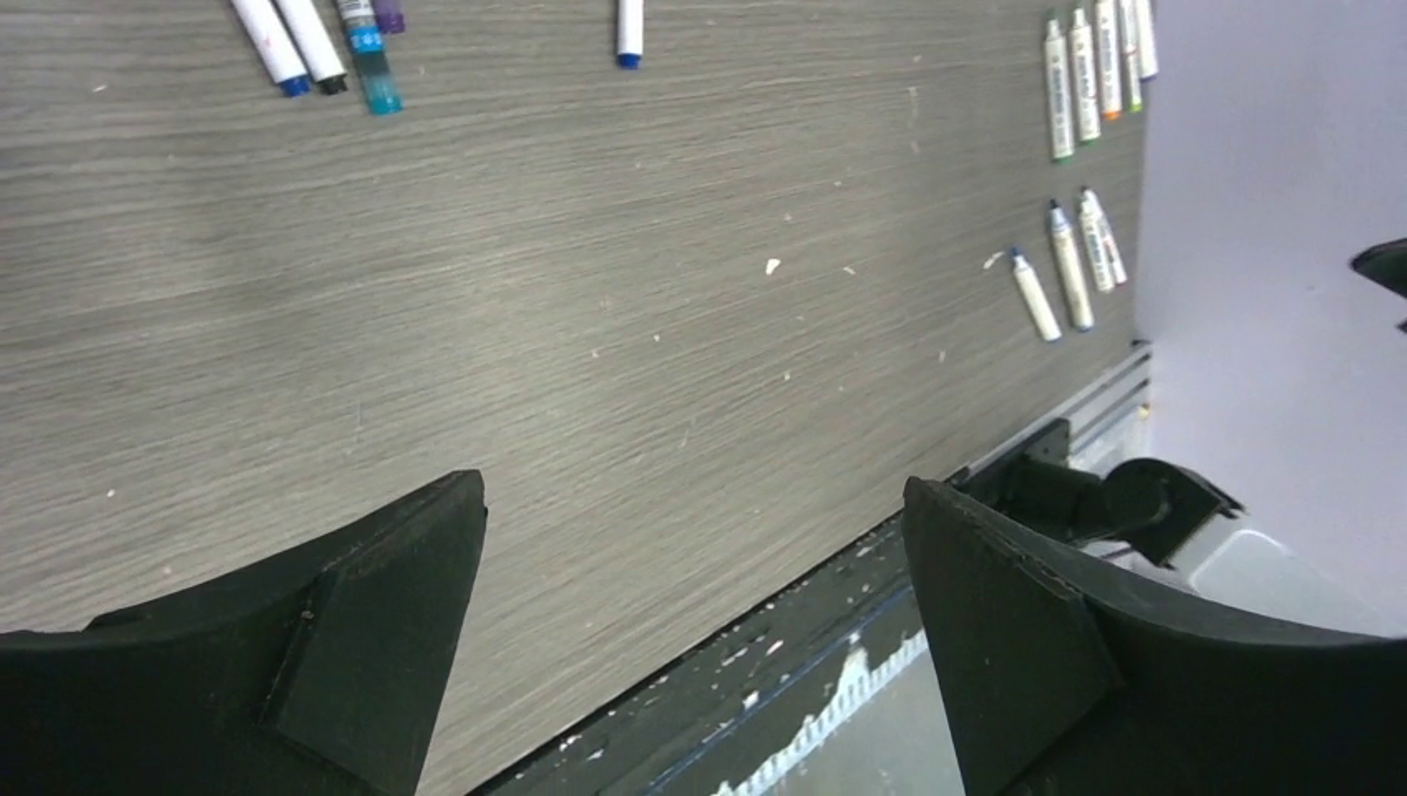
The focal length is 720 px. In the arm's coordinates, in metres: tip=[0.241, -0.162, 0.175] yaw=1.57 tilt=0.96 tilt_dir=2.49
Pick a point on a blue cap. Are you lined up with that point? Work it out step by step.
Blue cap: at (296, 87)
Going straight down, the gripper lands at: (415, 397)
Gap right in the image ~ -0.035 m
Gap up in the image ~ 0.104 m
Image right, in the arm's axes = (cos(yaw), sin(yaw)) = (cos(1.57), sin(1.57)) = (0.001, 1.000)
Image up, in the arm's axes = (-sin(yaw), cos(yaw)) = (-1.000, 0.001)
Move = gap right * image right + gap up * image up = -0.035 * (0.001, 1.000) + 0.104 * (-1.000, 0.001) = (-0.104, -0.035) m
Target = tip + move = (0.241, -0.162) + (-0.104, -0.035) = (0.137, -0.197) m
Length of the move = sqrt((-0.104)**2 + (-0.035)**2) = 0.110 m
Lined up (within 0.02 m)? 0.110 >= 0.02, so no
